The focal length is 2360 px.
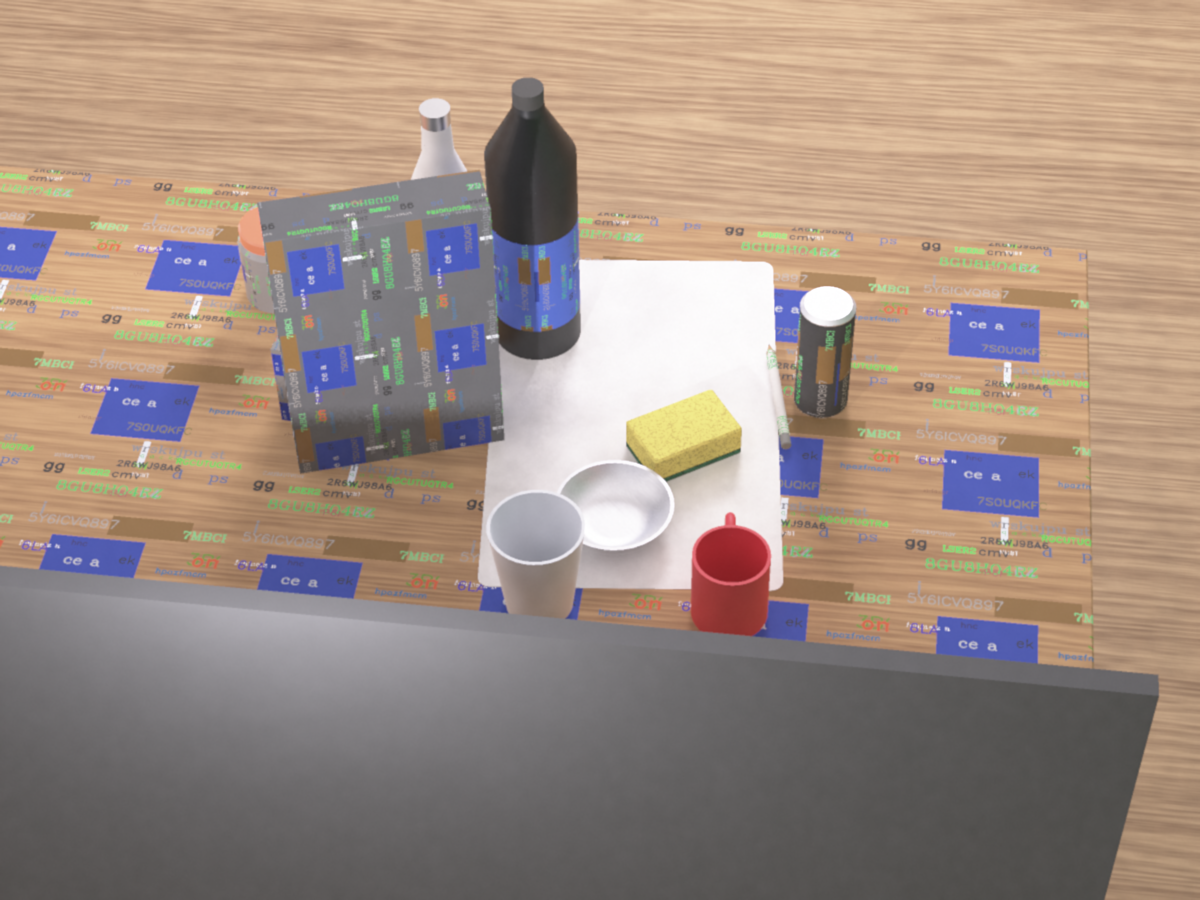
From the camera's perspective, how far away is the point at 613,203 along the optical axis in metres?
3.526

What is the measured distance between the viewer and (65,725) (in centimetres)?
198.2

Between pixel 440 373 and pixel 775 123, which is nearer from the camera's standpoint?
pixel 440 373

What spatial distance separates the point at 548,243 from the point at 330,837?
1.976 ft

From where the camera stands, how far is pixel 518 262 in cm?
227.6

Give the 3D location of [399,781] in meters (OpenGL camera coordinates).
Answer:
(-0.168, -0.278, -1.979)

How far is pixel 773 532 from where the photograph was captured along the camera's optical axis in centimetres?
221.1

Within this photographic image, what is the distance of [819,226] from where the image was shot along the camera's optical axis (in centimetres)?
348.6

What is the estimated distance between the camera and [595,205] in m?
3.523

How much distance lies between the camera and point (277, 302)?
2.103m

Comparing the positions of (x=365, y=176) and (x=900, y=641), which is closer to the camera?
(x=900, y=641)

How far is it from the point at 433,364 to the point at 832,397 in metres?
0.392

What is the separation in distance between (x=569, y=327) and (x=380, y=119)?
1.401m

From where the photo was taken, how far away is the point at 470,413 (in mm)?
2258

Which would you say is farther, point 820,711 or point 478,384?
point 478,384

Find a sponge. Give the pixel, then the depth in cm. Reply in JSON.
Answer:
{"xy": [684, 436], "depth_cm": 224.9}

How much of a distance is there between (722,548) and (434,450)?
32.3 centimetres

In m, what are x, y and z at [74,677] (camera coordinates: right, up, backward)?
(-0.430, -0.186, -1.929)

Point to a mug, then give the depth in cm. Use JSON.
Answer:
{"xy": [730, 580], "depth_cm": 216.6}
